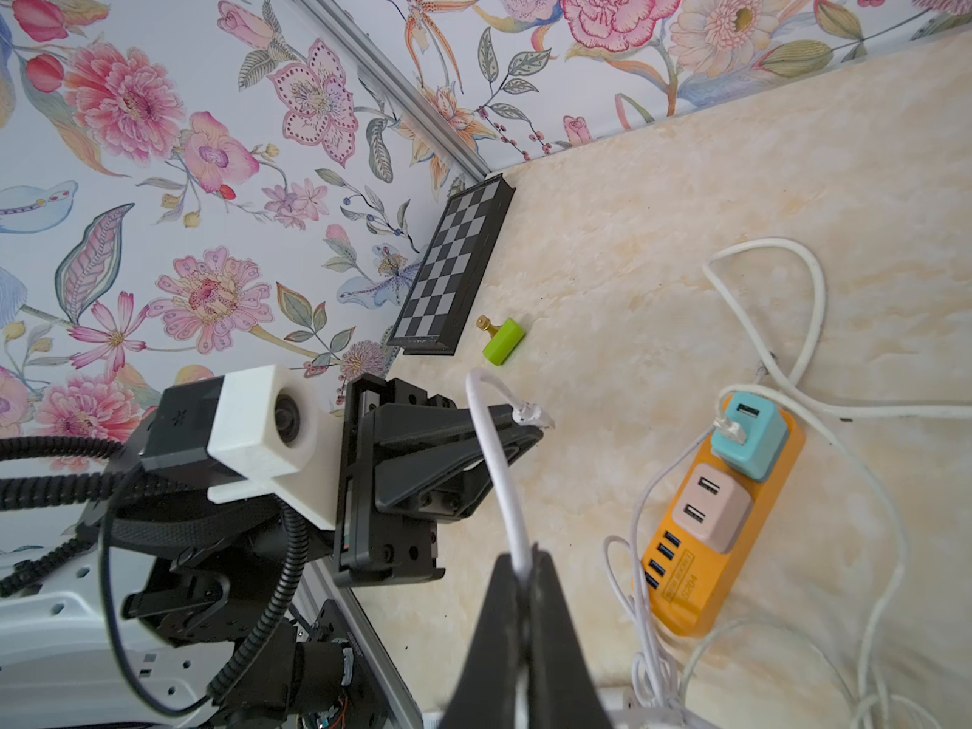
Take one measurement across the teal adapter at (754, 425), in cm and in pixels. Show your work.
Actual size ≈ 4.5 cm
Edges: (733, 469), (768, 400)
Apparent size = √((768 - 733)² + (469 - 400)²) = 77 px
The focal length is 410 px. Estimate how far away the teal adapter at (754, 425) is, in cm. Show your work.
Distance = focal length · actual size / apparent size = 410 · 4.5 / 77 = 24.0 cm
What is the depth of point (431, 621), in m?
0.445
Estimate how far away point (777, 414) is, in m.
0.254
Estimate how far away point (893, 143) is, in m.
0.338
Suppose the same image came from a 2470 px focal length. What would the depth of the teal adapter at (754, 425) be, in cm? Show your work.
Distance = focal length · actual size / apparent size = 2470 · 4.5 / 77 = 144.4 cm
